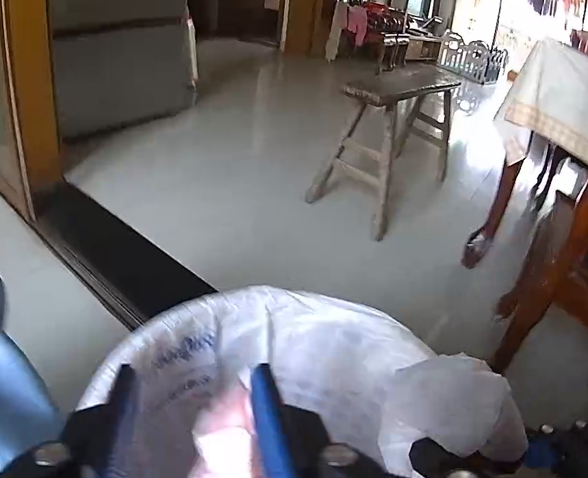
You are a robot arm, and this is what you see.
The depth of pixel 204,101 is 2.28 meters.
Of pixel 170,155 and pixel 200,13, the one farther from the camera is pixel 200,13.
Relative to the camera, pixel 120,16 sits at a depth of 1.48 meters.
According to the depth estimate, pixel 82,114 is 1.56 meters from the camera.
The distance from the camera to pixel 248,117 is 2.13 meters.
